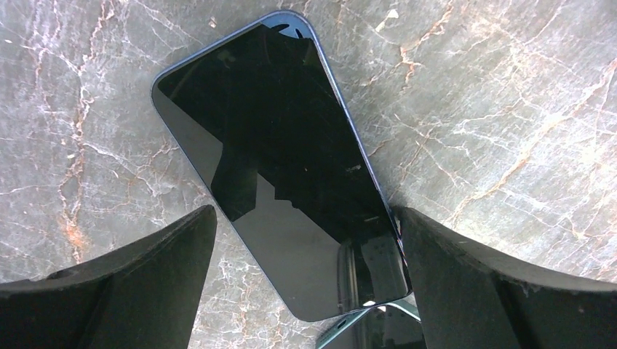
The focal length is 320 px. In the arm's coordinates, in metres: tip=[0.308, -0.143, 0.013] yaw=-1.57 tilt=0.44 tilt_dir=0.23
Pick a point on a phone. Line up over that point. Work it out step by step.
Phone: pixel (247, 99)
Going straight down, the gripper lands at: (309, 212)
Error right in the image ≈ -0.025 m
Error up in the image ≈ 0.054 m
Image right, in the arm's axes = (cos(yaw), sin(yaw)) = (cos(-1.57), sin(-1.57)) = (0.001, -1.000)
Image up, in the arm's axes = (-sin(yaw), cos(yaw)) = (1.000, 0.001)
Move = error right × image right + error up × image up = -0.025 × (0.001, -1.000) + 0.054 × (1.000, 0.001) = (0.054, 0.025) m
Target = tip + move = (0.308, -0.143) + (0.054, 0.025) = (0.362, -0.118) m
Length of the move = √(0.054² + 0.025²) = 0.060 m
Already lined up (within 0.02 m)? 0.060 ≥ 0.02, so no
